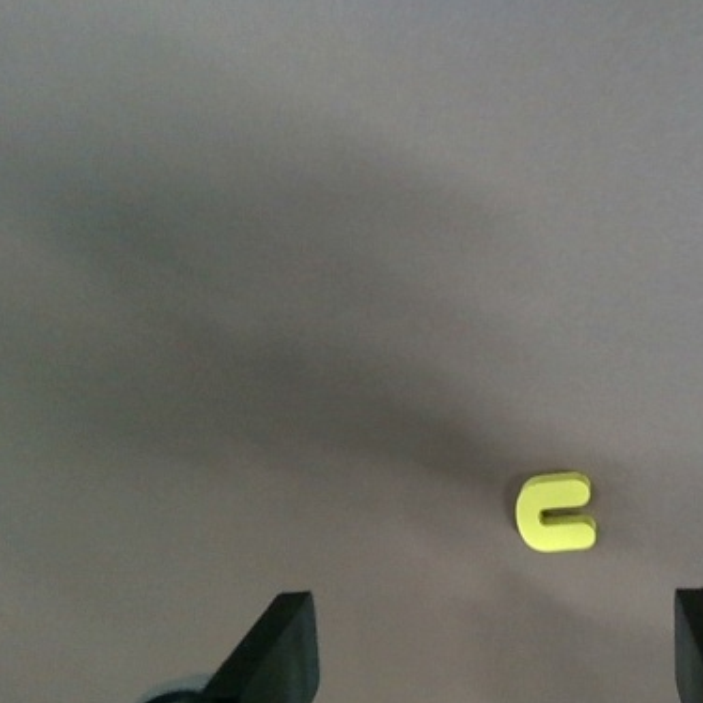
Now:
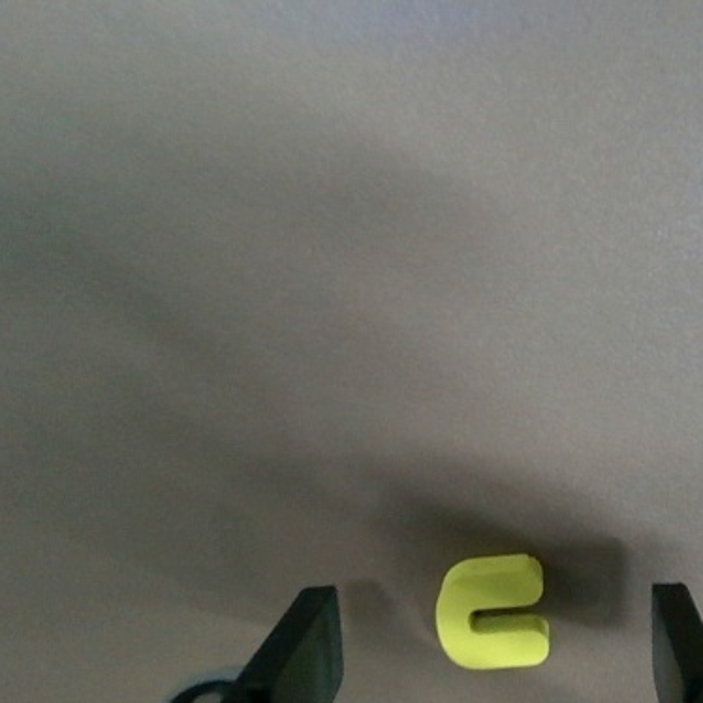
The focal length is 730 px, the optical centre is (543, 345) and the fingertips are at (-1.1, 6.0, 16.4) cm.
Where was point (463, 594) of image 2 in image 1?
[535, 498]
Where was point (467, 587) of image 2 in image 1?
[537, 493]
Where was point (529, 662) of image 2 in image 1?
[580, 546]
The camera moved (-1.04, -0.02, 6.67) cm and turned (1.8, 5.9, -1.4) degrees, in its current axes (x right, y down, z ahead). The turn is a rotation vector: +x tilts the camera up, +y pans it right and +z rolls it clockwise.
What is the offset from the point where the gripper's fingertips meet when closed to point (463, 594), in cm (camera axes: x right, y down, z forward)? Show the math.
Match in image 1: (535, 498)
Lens distortion: small
Corrected for the turn = (535, 498) rotated by (-1.8, -5.9, 1.4) degrees = (455, 522)
Shift in y = 522 - 594 = -72 px
Pixels from centre = 522 - 345 = 177 px
Depth = (focal length * move down - pixels from centre * move ahead) / shift = (730 * (-0.02) - 177 * 6.67) / (-72) = (-14.6 - 1180.59) / (-72) = -1195.19 / (-72) = 16.6 cm
Right of the camera = (x - centre x) * depth / focal length = (463 - 543) * 16.6 / 730 = -1.8 cm
Down from the camera = (y - centre y) * depth / focal length = (594 - 345) * 16.6 / 730 = 5.7 cm
From the fingertips = (right, down, depth) - fingertips = (-1.8, 5.7, 16.6) - (-1.1, 6.0, 16.4) = (-0.7, -0.3, 0.2) cm
Is that point where the fingertips would close? yes
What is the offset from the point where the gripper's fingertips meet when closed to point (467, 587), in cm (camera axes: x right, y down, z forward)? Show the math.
Match in image 1: (537, 493)
Lens distortion: small
Corrected for the turn = (537, 493) rotated by (-1.8, -5.9, 1.4) degrees = (457, 517)
Shift in y = 517 - 587 = -70 px
Pixels from centre = 517 - 345 = 172 px
Depth = (focal length * move down - pixels from centre * move ahead) / shift = (730 * (-0.02) - 172 * 6.67) / (-70) = (-14.6 - 1147.24) / (-70) = -1161.84 / (-70) = 16.6 cm
Right of the camera = (x - centre x) * depth / focal length = (467 - 543) * 16.6 / 730 = -1.7 cm
Down from the camera = (y - centre y) * depth / focal length = (587 - 345) * 16.6 / 730 = 5.5 cm
From the fingertips = (right, down, depth) - fingertips = (-1.7, 5.5, 16.6) - (-1.1, 6.0, 16.4) = (-0.6, -0.5, 0.2) cm
Is that point where the fingertips would close? yes
